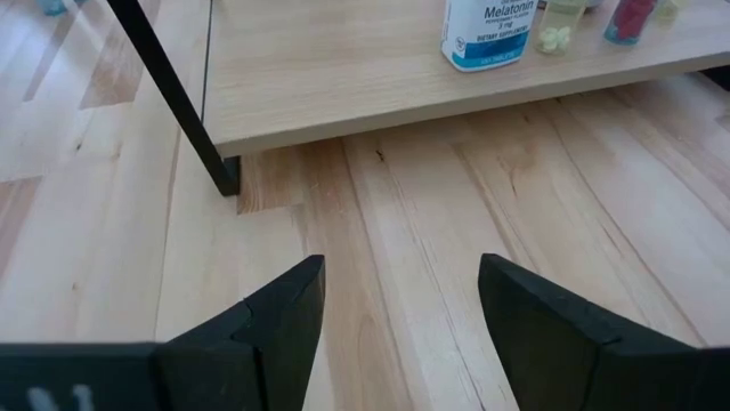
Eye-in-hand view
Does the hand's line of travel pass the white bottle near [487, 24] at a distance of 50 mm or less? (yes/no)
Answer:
no
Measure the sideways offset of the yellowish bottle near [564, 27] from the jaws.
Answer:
right 115 mm
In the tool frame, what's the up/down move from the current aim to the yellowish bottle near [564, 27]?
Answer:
up 80 mm
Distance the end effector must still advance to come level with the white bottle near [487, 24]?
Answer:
145 mm
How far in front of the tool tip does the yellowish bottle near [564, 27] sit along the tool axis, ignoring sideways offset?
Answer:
176 mm
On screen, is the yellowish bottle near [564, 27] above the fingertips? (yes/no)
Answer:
yes
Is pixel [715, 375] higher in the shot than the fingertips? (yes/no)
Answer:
no
